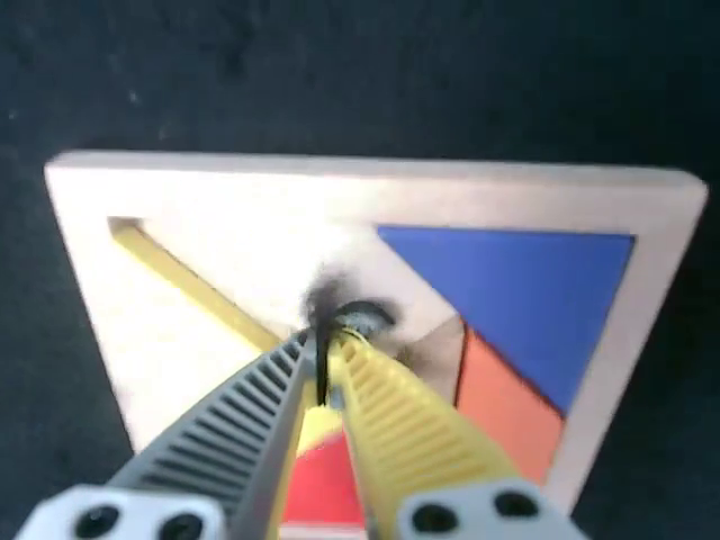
What's the spatial distance between the spot at pixel (581,384) and the spot at pixel (308,213) in mm? Tell me briefly.
About 74 mm, straight-line.

depth from camera for the spot at pixel (308,213)
Measure in mm. Tell me briefly.
It's 102 mm away.

Is the spot at pixel (581,384) in excess of 180 mm from the lens?
No.

Guess how far the spot at pixel (457,135) is from the lens. Measure in mm. Tell me briefly.
Somewhere near 93 mm.

